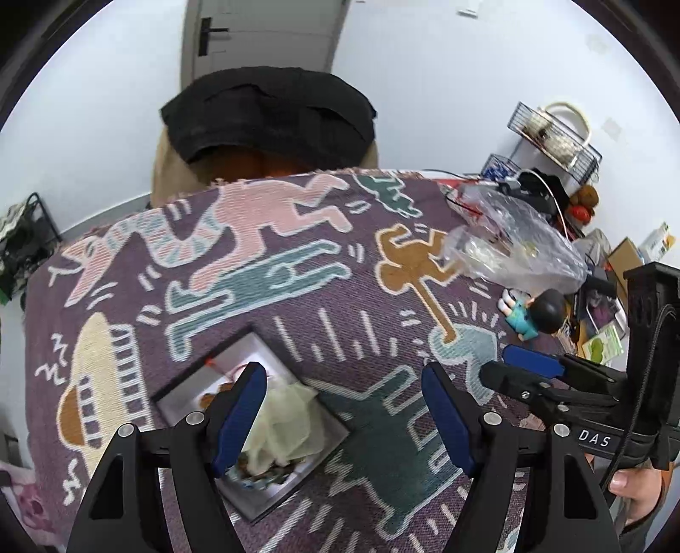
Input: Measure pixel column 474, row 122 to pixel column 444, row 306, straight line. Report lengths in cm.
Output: 80.0 cm.
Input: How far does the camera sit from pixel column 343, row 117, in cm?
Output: 46.3 cm.
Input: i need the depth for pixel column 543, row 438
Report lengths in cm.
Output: 6.1 cm.
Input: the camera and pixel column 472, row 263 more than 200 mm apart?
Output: Yes.
